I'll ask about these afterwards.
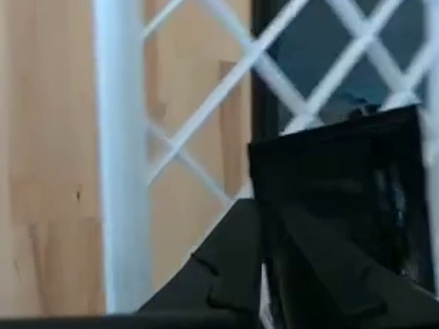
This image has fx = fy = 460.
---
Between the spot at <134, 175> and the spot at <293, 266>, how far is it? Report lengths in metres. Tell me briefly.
roughly 0.042 metres

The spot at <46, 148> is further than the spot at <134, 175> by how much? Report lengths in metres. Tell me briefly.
Estimated 0.130 metres.

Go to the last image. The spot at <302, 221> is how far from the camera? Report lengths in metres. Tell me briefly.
It's about 0.095 metres away.

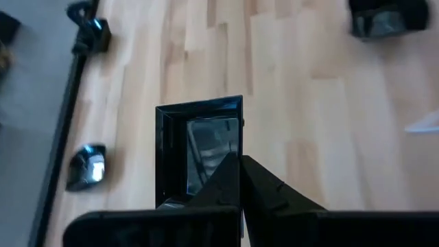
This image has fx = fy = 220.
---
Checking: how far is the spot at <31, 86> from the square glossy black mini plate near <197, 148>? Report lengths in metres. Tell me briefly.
Estimated: 2.706 metres.

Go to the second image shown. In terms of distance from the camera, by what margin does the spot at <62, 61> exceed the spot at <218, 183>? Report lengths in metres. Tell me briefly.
1.982 metres behind.

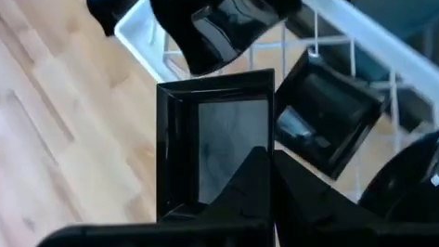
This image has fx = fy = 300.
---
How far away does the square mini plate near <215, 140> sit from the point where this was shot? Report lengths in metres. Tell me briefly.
Depth: 0.130 metres.

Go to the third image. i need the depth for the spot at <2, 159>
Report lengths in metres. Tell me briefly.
About 0.494 metres.

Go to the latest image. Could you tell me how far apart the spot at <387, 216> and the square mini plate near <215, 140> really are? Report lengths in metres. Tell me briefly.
Around 0.110 metres.

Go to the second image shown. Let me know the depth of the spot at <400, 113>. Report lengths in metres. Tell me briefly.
Depth: 0.274 metres.

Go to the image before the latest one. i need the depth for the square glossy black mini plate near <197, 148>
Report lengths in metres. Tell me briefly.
Around 0.131 metres.

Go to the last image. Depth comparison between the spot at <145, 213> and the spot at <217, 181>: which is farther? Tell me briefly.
The spot at <145, 213> is more distant.

